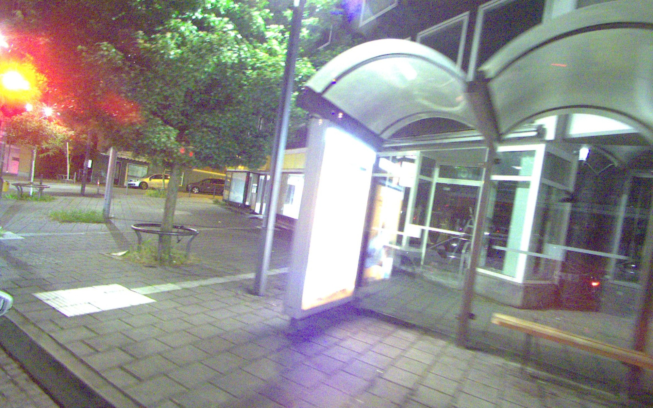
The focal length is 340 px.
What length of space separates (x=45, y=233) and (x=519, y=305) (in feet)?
33.6

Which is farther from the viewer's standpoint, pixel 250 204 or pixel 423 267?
pixel 250 204

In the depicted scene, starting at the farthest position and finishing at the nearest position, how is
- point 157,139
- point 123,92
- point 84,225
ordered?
point 84,225, point 157,139, point 123,92

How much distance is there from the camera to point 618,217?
21.7 feet

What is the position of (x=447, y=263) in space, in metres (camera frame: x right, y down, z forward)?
(3.77, 1.52, 10.58)

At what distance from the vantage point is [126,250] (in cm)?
695

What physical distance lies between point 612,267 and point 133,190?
2801 centimetres

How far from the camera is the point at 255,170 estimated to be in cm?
685

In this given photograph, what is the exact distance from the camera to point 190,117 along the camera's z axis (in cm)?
624

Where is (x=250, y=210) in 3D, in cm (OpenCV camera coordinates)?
(-452, -13, 1943)

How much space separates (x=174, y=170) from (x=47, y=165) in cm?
3603

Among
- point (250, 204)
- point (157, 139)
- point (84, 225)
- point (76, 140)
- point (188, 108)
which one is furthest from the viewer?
point (76, 140)

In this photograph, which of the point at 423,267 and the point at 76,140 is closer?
the point at 423,267

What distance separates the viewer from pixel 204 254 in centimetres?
742

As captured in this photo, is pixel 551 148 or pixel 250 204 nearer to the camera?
pixel 551 148

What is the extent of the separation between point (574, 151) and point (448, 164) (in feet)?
9.22

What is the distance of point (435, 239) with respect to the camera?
15.3 metres

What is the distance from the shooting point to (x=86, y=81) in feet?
17.6

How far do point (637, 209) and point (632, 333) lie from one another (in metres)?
4.04

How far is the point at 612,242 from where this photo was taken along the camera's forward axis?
6664 mm

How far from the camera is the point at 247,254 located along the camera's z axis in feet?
26.6

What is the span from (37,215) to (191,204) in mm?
10278

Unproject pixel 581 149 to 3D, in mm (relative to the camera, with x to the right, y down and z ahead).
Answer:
(5151, -1249, 6811)
